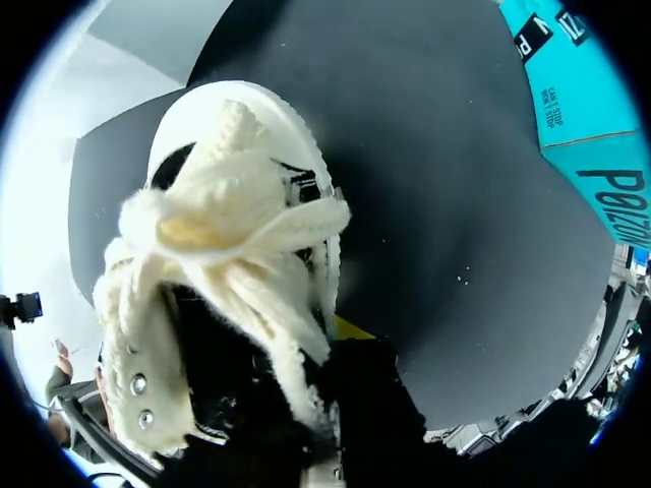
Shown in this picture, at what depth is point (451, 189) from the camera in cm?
13.6

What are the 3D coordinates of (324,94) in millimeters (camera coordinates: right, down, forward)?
(-2, -110, 131)

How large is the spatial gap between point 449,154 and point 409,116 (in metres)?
0.04

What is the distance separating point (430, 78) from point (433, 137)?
5.7 centimetres

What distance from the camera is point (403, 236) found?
0.14 m

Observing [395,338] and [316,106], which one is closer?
[316,106]

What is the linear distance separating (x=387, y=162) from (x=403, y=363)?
16.8cm

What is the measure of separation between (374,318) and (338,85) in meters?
0.18

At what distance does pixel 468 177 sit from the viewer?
13.2 centimetres

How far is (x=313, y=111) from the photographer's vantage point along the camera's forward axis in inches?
5.29

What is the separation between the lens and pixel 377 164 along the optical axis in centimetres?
13.8

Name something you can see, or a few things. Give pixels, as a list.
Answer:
- cream laces (229, 229)

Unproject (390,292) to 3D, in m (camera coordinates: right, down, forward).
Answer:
(0.046, 0.037, 0.152)

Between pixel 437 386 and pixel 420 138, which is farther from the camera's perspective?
pixel 437 386

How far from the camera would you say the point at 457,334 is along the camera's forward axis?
0.15 meters

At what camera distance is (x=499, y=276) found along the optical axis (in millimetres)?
142

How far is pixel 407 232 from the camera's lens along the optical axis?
0.14 meters
